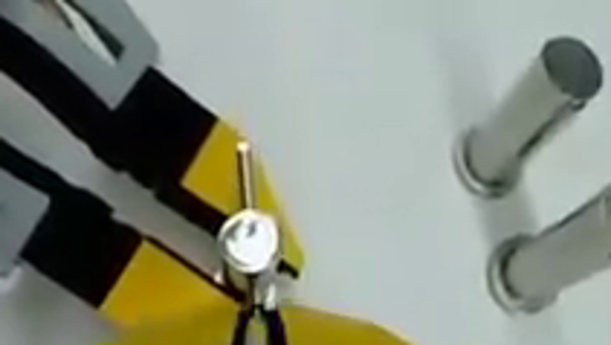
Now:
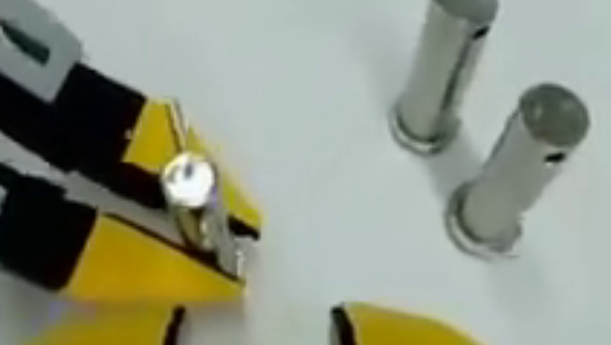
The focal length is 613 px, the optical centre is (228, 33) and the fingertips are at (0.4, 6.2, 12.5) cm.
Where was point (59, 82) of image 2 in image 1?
[126, 88]
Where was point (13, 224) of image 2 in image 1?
[52, 234]
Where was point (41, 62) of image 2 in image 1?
[112, 57]
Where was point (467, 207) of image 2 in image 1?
[514, 261]
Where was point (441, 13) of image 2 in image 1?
[544, 77]
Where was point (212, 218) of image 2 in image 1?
[266, 278]
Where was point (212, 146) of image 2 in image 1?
[274, 180]
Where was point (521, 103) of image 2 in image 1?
[604, 192]
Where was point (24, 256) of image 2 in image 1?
[61, 266]
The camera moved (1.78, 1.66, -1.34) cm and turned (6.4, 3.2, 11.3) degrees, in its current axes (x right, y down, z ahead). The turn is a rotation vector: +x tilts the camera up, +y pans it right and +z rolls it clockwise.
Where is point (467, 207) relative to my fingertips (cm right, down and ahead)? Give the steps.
Match in image 1: (514, 261)
Lens distortion: too large to triangulate
Depth by eye ≈ 17.3 cm
Right of the camera ≈ 7.4 cm
Down from the camera ≈ 5.4 cm
Offset = (right, down, depth) - fingertips = (7.4, 5.4, 17.3) - (0.4, 6.2, 12.5) = (7.0, -0.8, 4.8) cm
Between the fingers? no
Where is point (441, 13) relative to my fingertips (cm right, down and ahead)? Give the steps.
Match in image 1: (544, 77)
Lens distortion: too large to triangulate
Depth by eye ≈ 15.7 cm
Right of the camera ≈ 5.7 cm
Down from the camera ≈ -0.5 cm
Offset = (right, down, depth) - fingertips = (5.7, -0.5, 15.7) - (0.4, 6.2, 12.5) = (5.3, -6.7, 3.2) cm
Between the fingers? no
